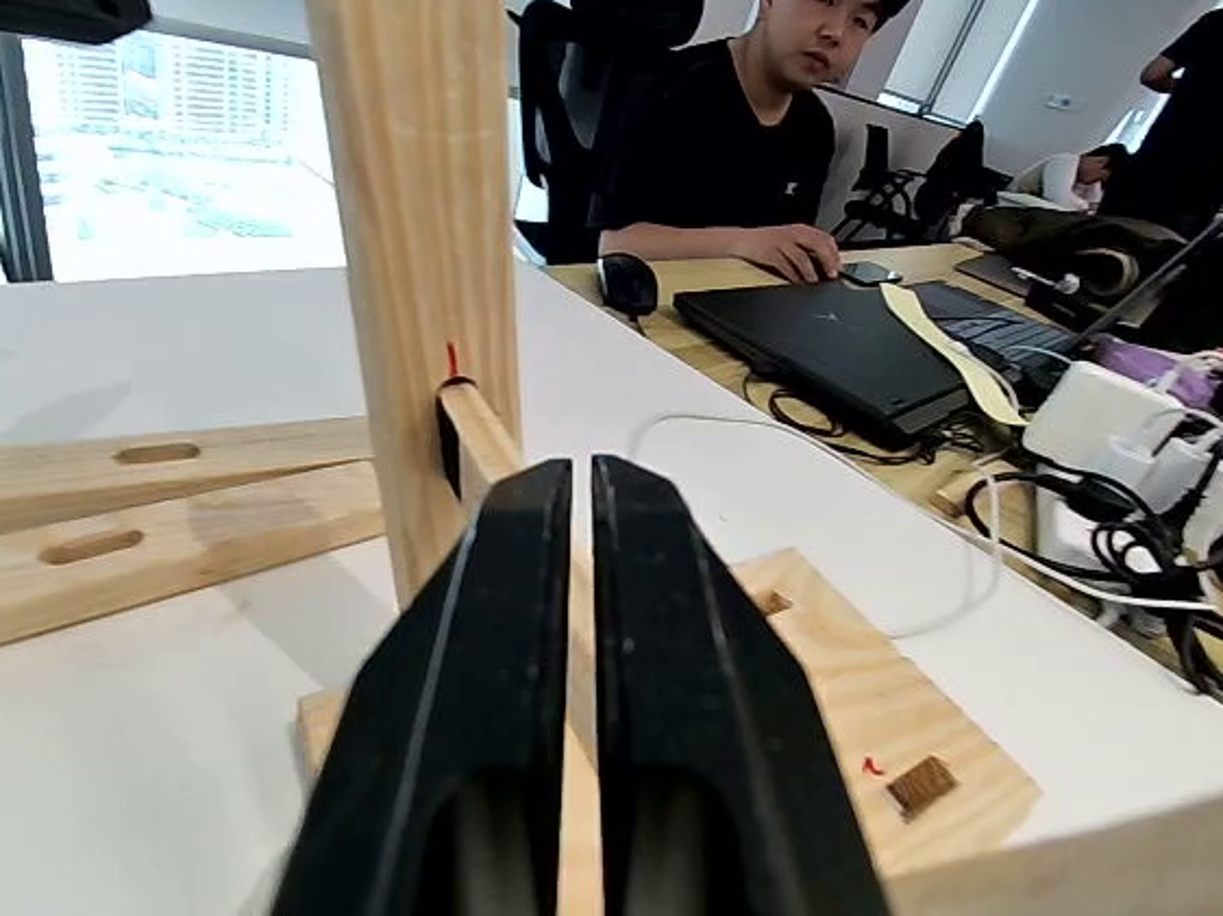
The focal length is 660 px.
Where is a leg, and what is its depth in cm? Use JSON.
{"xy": [399, 199], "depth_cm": 13.7}
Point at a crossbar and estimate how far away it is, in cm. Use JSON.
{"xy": [473, 438], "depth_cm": 13.7}
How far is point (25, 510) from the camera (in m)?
0.244
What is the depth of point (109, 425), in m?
0.323
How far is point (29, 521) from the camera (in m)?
0.246
